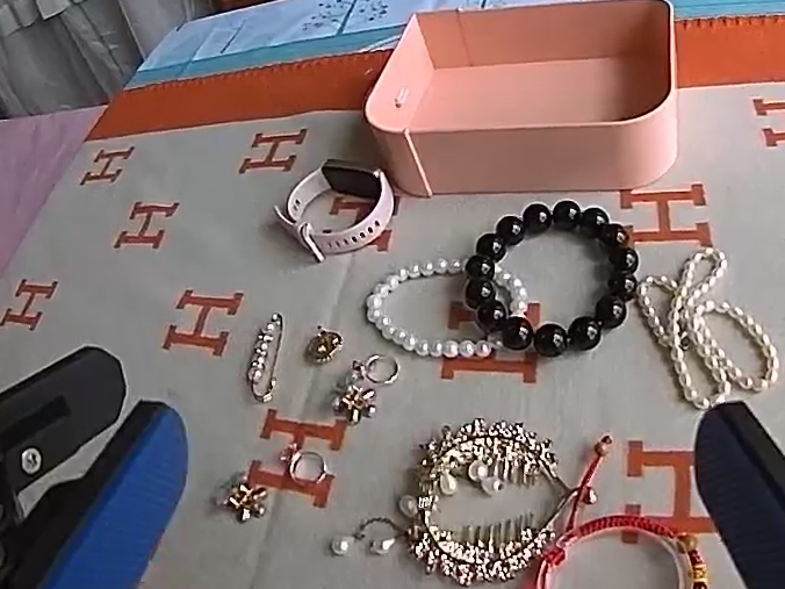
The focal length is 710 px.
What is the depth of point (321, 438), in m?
0.319
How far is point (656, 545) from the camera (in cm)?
24.2
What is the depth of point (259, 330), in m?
0.379
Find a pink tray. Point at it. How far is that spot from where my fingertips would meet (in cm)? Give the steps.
Where the fingertips would meet: at (447, 408), depth: about 12.9 cm
Pink tray: at (532, 97), depth: about 45.6 cm
Ahead = object depth - fingertip depth = 45.6 - 12.9 = 32.7 cm
Right of the fingertips: about 5.8 cm
Down from the fingertips: about -11.2 cm
Straight-line distance = sqrt(ahead^2 + right^2 + down^2) = sqrt(32.7^2 + 5.8^2 + (-11.2)^2) = 35.0 cm
